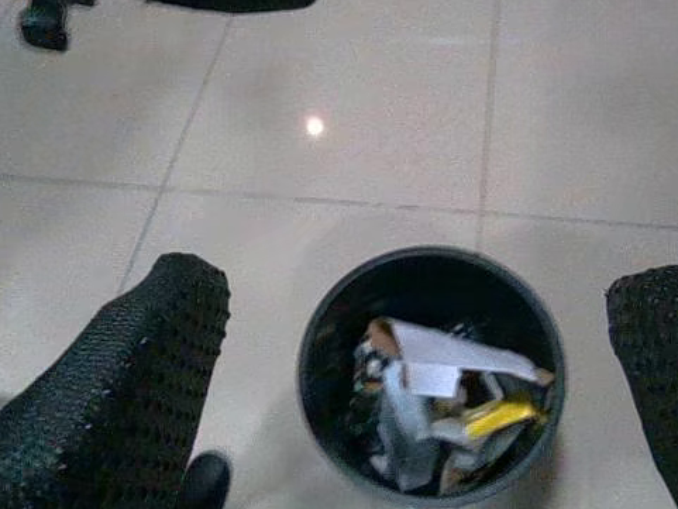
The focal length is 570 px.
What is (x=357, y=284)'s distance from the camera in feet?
2.000

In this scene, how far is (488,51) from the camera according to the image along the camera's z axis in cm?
97.7

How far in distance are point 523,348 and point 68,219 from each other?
2.533 feet

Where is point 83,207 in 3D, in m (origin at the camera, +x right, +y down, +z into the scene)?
(-0.428, -0.079, 0.985)

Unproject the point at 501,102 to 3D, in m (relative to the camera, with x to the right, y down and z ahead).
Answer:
(0.274, -0.257, 0.927)

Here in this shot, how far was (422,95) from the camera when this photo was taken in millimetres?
963

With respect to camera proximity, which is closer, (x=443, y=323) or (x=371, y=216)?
(x=443, y=323)

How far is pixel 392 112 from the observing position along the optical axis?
96.0 centimetres

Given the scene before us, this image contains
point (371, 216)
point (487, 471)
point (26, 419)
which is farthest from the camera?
point (371, 216)

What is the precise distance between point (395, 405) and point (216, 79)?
0.734 metres

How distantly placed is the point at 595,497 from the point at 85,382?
2.377 ft

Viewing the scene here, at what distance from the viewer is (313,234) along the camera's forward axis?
2.914 ft

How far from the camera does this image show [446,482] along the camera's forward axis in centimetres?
58.8

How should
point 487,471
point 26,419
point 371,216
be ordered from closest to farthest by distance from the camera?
point 26,419 < point 487,471 < point 371,216

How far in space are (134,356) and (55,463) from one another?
0.016 metres

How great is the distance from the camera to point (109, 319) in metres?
0.079

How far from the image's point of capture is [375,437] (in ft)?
2.049

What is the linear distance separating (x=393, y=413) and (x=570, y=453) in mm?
247

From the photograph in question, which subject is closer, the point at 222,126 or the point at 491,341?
the point at 491,341

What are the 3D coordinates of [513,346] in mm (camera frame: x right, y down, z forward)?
(193, 101, 613)

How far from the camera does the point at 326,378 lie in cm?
59.8

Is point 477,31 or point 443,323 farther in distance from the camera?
point 477,31
